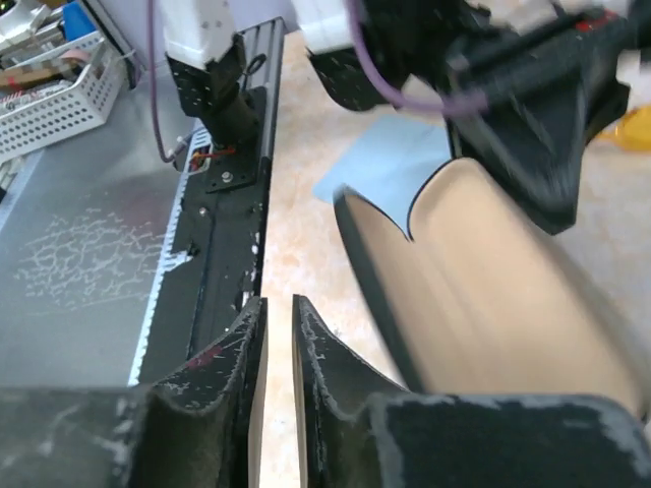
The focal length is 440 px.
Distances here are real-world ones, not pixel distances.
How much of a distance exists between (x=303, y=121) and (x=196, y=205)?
0.18 metres

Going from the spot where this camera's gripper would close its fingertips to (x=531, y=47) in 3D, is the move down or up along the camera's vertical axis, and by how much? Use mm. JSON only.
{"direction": "up", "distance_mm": 123}

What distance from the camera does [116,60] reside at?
0.81m

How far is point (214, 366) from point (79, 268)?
0.54 meters

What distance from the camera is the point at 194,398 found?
0.225 ft

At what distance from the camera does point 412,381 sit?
195 mm

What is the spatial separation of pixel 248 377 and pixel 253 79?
661 millimetres

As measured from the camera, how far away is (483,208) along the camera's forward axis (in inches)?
9.45

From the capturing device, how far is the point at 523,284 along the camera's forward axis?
223mm

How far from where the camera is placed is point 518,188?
0.22 m

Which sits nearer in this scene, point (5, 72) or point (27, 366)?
point (27, 366)

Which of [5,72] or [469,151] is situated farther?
[5,72]

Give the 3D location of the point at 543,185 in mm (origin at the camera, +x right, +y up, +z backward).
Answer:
(96, 26, -201)

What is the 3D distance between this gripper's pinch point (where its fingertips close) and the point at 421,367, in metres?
0.08

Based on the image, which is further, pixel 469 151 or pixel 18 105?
pixel 18 105

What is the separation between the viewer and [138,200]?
0.59 meters

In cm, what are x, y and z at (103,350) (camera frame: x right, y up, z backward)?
(-23.8, -11.4, -45.0)

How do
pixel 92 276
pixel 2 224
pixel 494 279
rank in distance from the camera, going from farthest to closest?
pixel 2 224, pixel 92 276, pixel 494 279

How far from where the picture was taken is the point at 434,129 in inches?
19.41

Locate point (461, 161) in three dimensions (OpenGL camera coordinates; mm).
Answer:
(76, 47, -255)

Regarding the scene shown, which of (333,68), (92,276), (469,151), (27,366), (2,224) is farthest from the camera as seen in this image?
(2,224)

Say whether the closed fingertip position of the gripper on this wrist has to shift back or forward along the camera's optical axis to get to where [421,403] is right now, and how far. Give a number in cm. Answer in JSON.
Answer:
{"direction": "back", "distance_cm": 11.4}

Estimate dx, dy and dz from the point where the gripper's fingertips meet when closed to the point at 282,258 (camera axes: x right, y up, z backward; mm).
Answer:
(-30, 6, -307)

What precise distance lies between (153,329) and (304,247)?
18.0 cm

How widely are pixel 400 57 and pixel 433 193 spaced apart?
131mm

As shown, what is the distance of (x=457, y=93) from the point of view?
240 mm

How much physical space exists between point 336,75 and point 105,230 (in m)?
0.39
